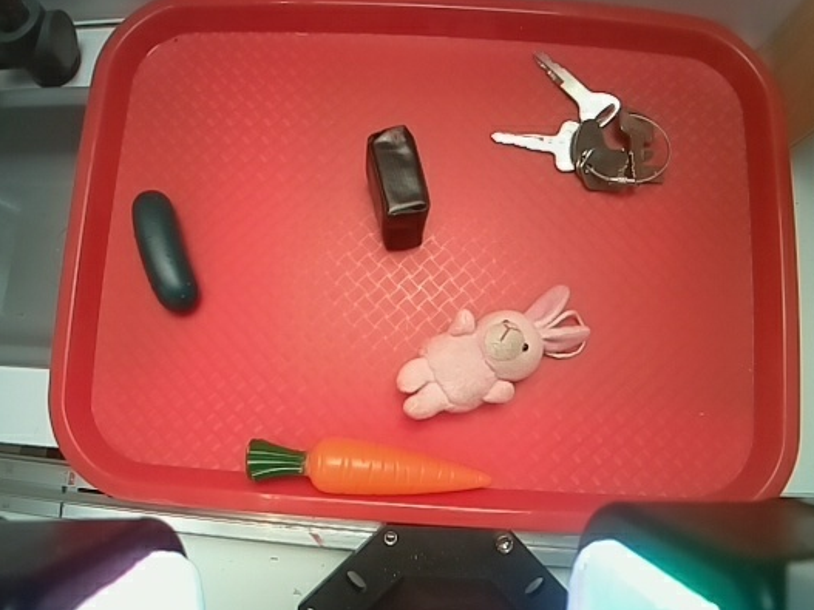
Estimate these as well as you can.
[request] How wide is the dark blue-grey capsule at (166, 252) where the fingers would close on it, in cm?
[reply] around 2.3cm
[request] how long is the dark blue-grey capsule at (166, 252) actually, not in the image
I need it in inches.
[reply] around 2.8in
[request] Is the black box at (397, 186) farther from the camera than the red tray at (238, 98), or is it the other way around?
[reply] the red tray
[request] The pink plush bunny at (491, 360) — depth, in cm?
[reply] around 24.9cm
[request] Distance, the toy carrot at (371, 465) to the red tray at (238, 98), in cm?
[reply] around 23.0cm
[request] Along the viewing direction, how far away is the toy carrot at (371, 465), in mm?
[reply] around 252mm
